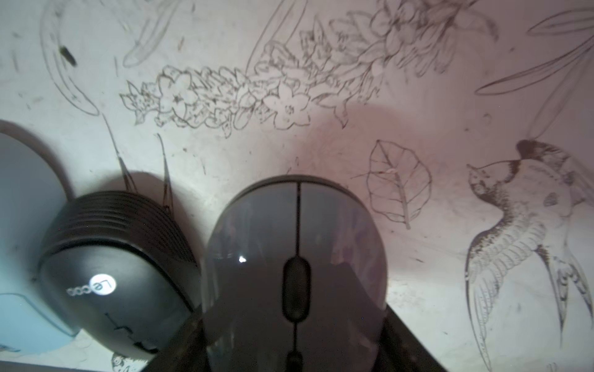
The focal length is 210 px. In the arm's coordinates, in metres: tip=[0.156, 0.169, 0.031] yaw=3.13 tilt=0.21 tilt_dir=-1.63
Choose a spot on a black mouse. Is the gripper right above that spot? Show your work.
Black mouse: pixel (120, 273)
Spot straight below the gripper: (292, 262)
Gap right in the image ~ -0.074 m
Gap up in the image ~ 0.014 m, ignoring height (the point only appears below the landing spot because of the viewpoint)
Image right, in the arm's axes = (cos(yaw), sin(yaw)) = (cos(3.13), sin(3.13)) = (-1.000, 0.012)
Image up, in the arm's axes = (-sin(yaw), cos(yaw)) = (-0.012, -1.000)
Move = gap right * image right + gap up * image up = -0.074 * (-1.000, 0.012) + 0.014 * (-0.012, -1.000) = (0.074, -0.015) m
Goal = tip + move = (0.156, 0.169) + (0.074, -0.015) = (0.230, 0.154) m
Length of the move = sqrt(0.074**2 + (-0.015)**2) = 0.076 m
Lined up (within 0.02 m)? 0.076 >= 0.02, so no
